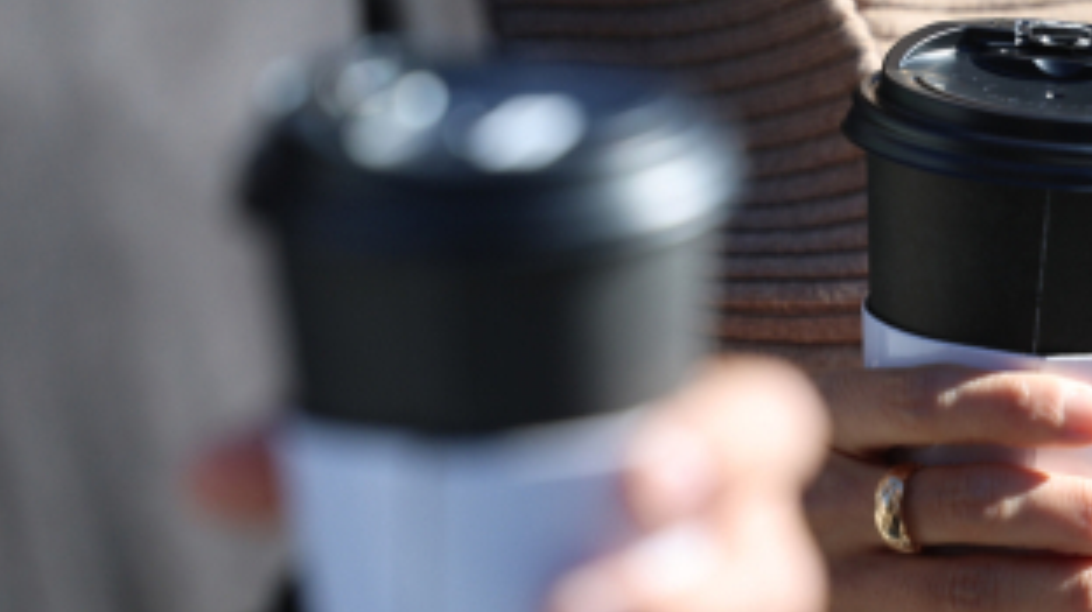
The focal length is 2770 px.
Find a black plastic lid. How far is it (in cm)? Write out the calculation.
Location: (488, 155)
Opposite edges: (264, 141), (740, 166)
Size in the image = sqrt((740 - 264)^2 + (166 - 141)^2) = 477 px
Physical size ≈ 7.9 cm
Distance = focal length * physical size / size in the image = 2770 * 7.9 / 477 = 45.9 cm
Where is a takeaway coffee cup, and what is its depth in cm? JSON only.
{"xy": [474, 421], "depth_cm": 46.8}
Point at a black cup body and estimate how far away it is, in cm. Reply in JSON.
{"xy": [1051, 232], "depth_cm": 67.1}
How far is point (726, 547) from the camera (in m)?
0.50
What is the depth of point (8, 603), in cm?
50.5
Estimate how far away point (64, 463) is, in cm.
50.5
